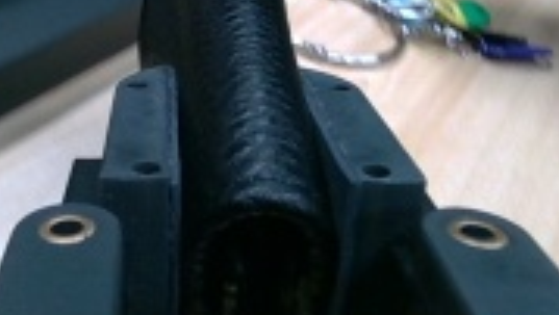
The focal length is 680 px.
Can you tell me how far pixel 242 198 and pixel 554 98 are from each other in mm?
351

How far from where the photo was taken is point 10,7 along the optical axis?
1.045 feet

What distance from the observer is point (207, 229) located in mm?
79

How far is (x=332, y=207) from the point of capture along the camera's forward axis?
8.3cm

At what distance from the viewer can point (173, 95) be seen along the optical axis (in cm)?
10.4

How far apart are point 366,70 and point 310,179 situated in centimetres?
28.8

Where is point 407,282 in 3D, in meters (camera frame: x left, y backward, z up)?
(-0.013, -0.078, -0.013)

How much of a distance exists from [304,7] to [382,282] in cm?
33.2

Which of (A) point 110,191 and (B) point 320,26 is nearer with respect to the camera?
(A) point 110,191

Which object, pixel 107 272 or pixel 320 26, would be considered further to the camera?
pixel 320 26

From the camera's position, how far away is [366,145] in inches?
3.44

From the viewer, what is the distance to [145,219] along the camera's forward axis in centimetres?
7.6

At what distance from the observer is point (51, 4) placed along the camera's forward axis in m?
0.33

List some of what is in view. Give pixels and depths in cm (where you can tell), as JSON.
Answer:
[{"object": "black leather wallet", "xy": [220, 10], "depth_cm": 11.5}, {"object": "metal ring", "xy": [395, 4]}]

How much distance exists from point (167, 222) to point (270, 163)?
0.047 ft

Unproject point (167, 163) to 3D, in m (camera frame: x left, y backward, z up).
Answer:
(0.013, -0.080, -0.001)

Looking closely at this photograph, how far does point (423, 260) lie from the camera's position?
0.242 feet

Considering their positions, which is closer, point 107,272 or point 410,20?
point 107,272
